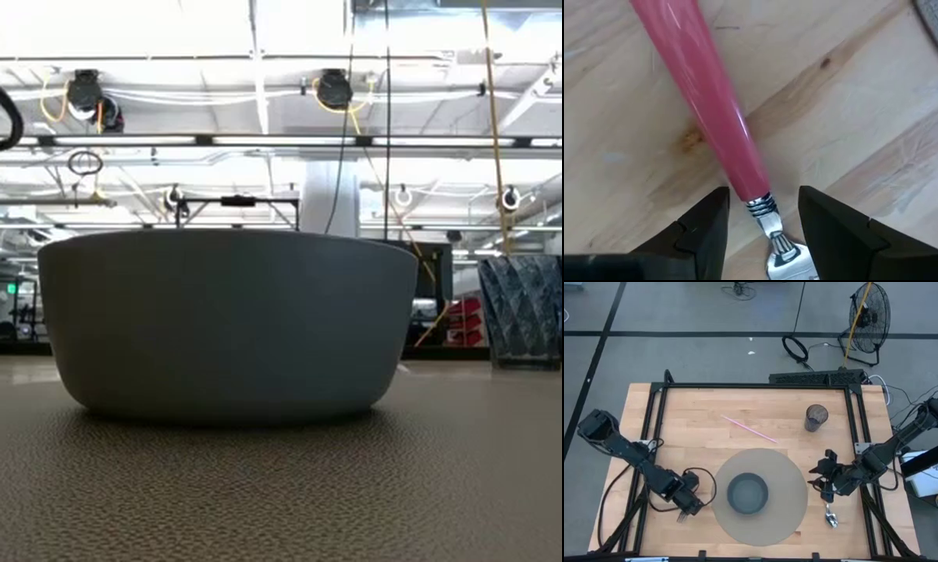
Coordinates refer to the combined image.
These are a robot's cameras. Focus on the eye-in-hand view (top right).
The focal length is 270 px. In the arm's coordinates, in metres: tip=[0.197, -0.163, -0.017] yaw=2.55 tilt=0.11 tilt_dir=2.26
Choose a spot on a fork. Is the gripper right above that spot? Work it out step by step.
Fork: pixel (743, 155)
Where the gripper would land: (760, 195)
Gap right in the picture ≈ -0.009 m
Gap up in the picture ≈ 0.024 m
Picture right, in the arm's axes = (cos(yaw), sin(yaw)) = (cos(2.55), sin(2.55)) = (-0.830, 0.558)
Picture up, in the arm's axes = (-sin(yaw), cos(yaw)) = (-0.558, -0.830)
Move = gap right × picture right + gap up × picture up = -0.009 × (-0.830, 0.558) + 0.024 × (-0.558, -0.830) = (-0.006, -0.025) m
Target = tip + move = (0.197, -0.163) + (-0.006, -0.025) = (0.191, -0.188) m
Length of the move = √((-0.006)² + (-0.025)²) = 0.026 m
Lined up (within 0.02 m)? 0.026 ≥ 0.02, so no
